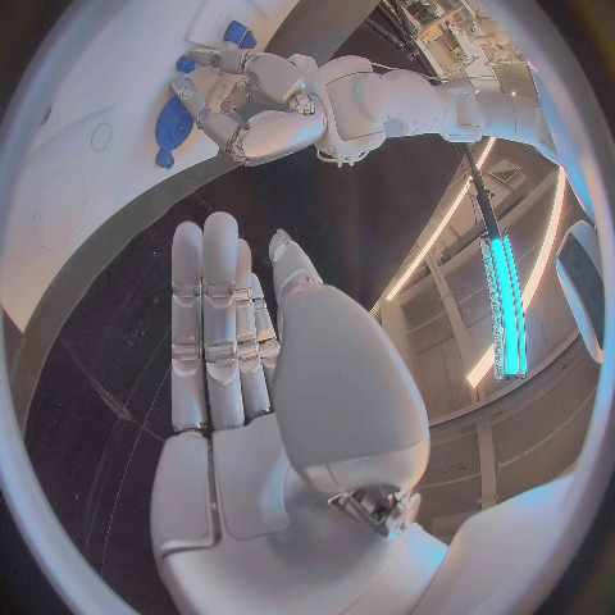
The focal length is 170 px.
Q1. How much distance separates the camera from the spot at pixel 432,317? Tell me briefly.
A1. 2.27 m or so.

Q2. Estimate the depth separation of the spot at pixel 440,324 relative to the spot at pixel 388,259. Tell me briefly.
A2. Something like 1.09 m.

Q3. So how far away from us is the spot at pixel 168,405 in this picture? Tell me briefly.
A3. About 0.52 m.

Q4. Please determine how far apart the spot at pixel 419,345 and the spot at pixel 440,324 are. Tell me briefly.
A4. Roughly 0.42 m in a straight line.

